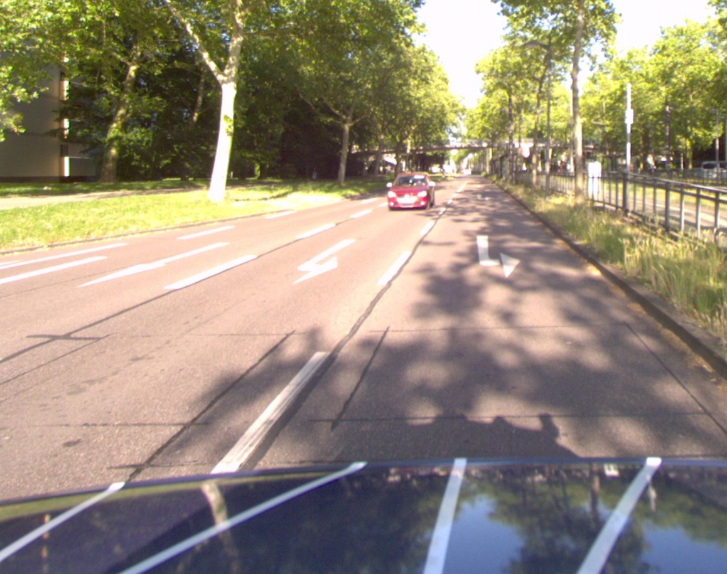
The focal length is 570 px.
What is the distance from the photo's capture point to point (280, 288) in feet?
29.5

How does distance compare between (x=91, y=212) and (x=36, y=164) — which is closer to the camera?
(x=91, y=212)

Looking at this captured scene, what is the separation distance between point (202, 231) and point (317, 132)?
40.9 metres

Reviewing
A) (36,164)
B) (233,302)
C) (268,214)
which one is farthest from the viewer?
(36,164)

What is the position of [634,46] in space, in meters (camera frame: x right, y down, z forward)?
(24.87, -21.72, 46.22)

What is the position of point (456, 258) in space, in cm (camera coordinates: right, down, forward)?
(180, -54, 1073)

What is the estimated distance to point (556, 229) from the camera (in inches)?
510

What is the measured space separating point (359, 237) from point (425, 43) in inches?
1008

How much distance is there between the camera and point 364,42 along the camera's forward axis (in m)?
26.3

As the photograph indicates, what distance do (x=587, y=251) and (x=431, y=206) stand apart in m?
15.3

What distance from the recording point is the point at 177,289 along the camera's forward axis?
9445mm

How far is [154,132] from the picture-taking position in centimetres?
3849

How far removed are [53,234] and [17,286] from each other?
5239mm

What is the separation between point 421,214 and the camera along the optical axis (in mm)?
20681

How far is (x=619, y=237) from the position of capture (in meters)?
10.4

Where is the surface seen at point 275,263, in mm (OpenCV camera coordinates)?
(-1554, -496, 11355)

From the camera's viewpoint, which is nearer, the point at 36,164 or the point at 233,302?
the point at 233,302

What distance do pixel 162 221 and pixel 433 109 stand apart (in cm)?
3981

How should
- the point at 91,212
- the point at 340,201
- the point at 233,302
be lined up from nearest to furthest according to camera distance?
1. the point at 233,302
2. the point at 91,212
3. the point at 340,201

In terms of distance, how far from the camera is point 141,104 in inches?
1258

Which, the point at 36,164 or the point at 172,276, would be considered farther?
the point at 36,164

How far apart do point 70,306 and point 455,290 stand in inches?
204

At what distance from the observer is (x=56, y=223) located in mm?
16239
